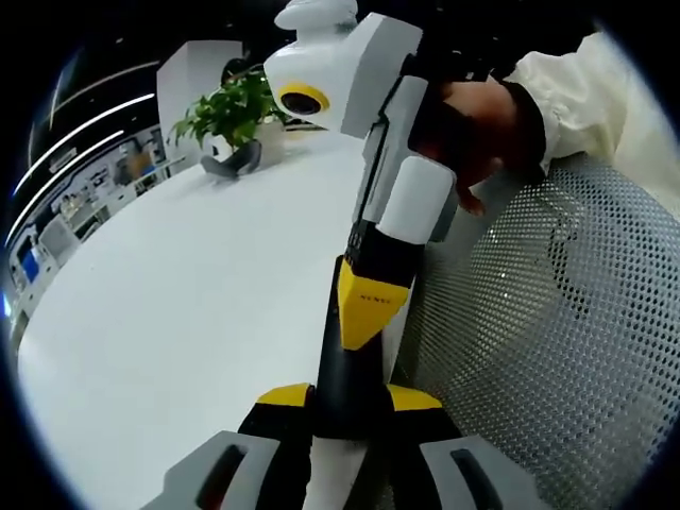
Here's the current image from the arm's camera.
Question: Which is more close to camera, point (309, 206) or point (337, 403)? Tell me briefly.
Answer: Point (337, 403), it seems.

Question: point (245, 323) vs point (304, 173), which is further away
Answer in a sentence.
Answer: That would be point (304, 173).

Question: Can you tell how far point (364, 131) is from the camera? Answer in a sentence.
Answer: Its depth is about 0.136 metres.

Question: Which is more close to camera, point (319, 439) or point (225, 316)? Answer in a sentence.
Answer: Pretty sure it's point (319, 439).

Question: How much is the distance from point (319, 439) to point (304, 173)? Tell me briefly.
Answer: Roughly 0.479 metres in a straight line.

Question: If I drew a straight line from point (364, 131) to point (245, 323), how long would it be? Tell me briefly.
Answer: 0.172 metres

